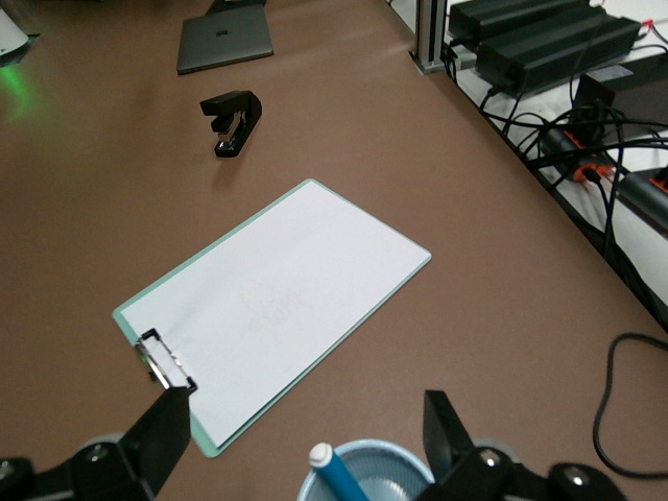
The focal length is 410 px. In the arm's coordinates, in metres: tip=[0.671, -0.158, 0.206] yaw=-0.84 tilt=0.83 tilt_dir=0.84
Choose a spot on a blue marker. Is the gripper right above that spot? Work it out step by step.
Blue marker: at (328, 464)
Spot straight below the gripper: (337, 458)
Offset right in the image ~ -0.005 m
Offset up in the image ~ -0.005 m
Image right, in the arm's axes = (cos(yaw), sin(yaw)) = (cos(-0.84), sin(-0.84)) = (0.667, -0.745)
Image up, in the arm's axes = (-sin(yaw), cos(yaw)) = (0.745, 0.667)
Move = offset right * image right + offset up * image up = -0.005 * (0.667, -0.745) + (-0.005) * (0.745, 0.667) = (-0.007, 0.000) m
New position = tip + move = (0.671, -0.158) + (-0.007, 0.000) = (0.664, -0.158) m
Length of the move = sqrt((-0.007)**2 + 0.000**2) = 0.007 m
Lined up (within 0.02 m)? 0.007 < 0.02, so yes
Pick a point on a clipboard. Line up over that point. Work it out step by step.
Clipboard: at (242, 318)
Spot straight below the gripper: (337, 458)
Offset right in the image ~ -0.114 m
Offset up in the image ~ 0.169 m
Image right, in the arm's axes = (cos(yaw), sin(yaw)) = (cos(-0.84), sin(-0.84)) = (0.667, -0.745)
Image up, in the arm's axes = (-sin(yaw), cos(yaw)) = (0.745, 0.667)
Move = offset right * image right + offset up * image up = -0.114 * (0.667, -0.745) + 0.169 * (0.745, 0.667) = (0.050, 0.198) m
New position = tip + move = (0.671, -0.158) + (0.050, 0.198) = (0.721, 0.040) m
Length of the move = sqrt(0.050**2 + 0.198**2) = 0.204 m
Lined up to begin with (within 0.02 m)? 0.204 >= 0.02, so no
